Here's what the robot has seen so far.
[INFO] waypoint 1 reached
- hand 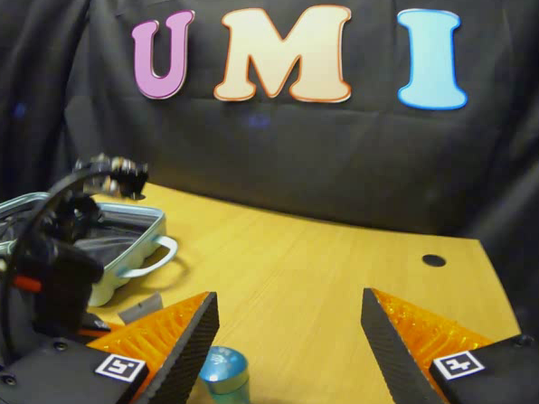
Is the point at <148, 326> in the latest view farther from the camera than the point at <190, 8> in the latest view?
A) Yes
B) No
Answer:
B
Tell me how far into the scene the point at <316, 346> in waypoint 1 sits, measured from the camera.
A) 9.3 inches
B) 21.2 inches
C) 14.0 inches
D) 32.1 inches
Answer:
C
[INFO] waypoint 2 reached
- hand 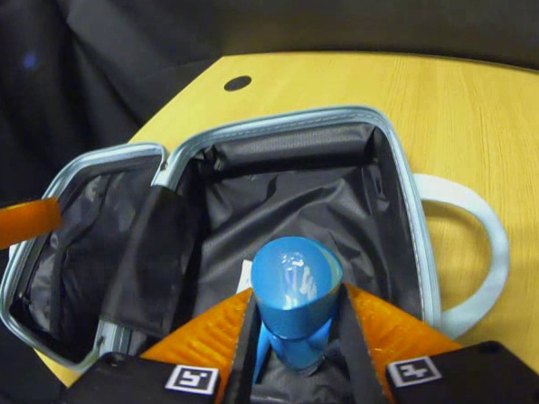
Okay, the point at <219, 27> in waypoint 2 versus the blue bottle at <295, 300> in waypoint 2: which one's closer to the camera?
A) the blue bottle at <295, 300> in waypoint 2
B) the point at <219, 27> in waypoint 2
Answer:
A
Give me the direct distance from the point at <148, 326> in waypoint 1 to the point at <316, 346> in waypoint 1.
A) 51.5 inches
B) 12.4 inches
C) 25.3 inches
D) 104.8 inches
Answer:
B
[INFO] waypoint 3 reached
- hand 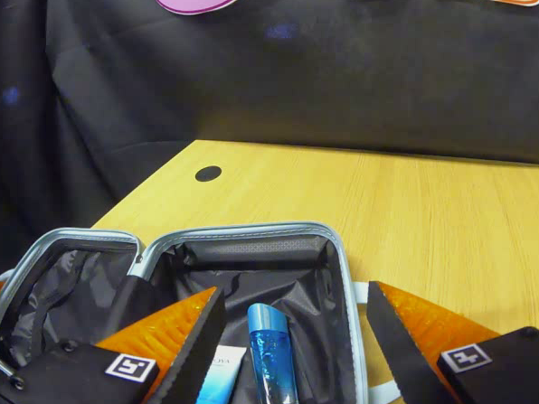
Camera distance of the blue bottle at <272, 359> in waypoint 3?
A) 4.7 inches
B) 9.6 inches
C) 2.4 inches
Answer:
B
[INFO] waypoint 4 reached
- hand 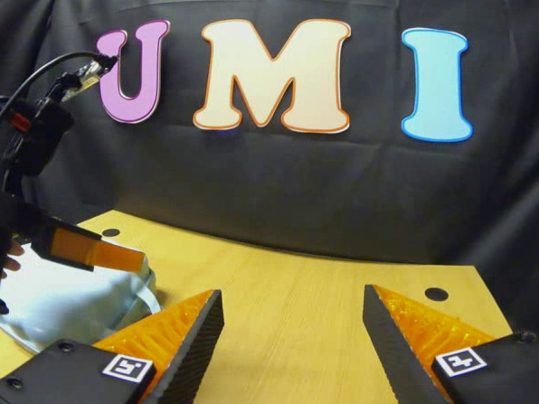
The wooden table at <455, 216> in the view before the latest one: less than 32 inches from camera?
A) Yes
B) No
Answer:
A
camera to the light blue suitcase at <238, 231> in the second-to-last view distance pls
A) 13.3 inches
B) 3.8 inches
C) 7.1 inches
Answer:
A
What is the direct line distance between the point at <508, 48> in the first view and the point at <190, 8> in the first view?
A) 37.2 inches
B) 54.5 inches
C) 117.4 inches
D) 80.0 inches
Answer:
A
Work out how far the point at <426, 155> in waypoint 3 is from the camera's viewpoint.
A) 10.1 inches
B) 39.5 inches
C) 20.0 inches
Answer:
C
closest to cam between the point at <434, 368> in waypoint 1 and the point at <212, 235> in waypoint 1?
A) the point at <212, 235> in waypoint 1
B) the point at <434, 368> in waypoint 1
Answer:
B
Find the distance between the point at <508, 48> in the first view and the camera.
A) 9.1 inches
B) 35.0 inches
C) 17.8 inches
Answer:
C
